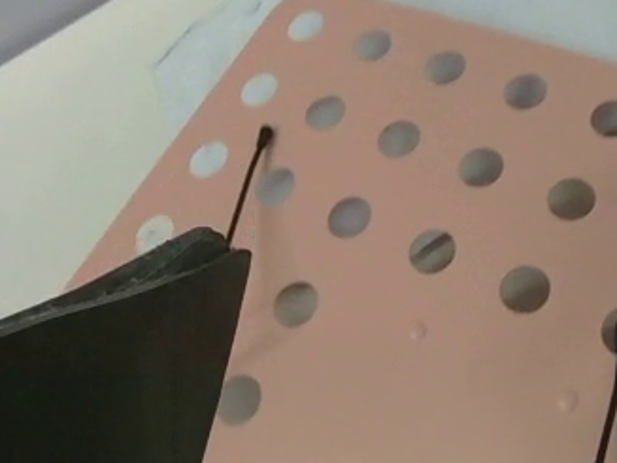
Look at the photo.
Is the point at (440, 78) nearer than 200 mm to the camera or not? -> No.
How far away from the viewer does the point at (436, 178) sit, in mm? A rough figure will do. -> Approximately 350 mm.
closer one? the point at (319, 206) / the point at (197, 53) -> The point at (319, 206).
If I'm looking through this camera, how far away is the point at (399, 397), in mm? A rough figure will do. -> Approximately 316 mm.
How much extra depth does the point at (57, 271) have over the point at (383, 394), in mm? A rough figure will do. -> Approximately 222 mm.
What's the spatial distance between the point at (436, 178) and the point at (319, 206), in mm? A rough figure will do. -> Approximately 54 mm.
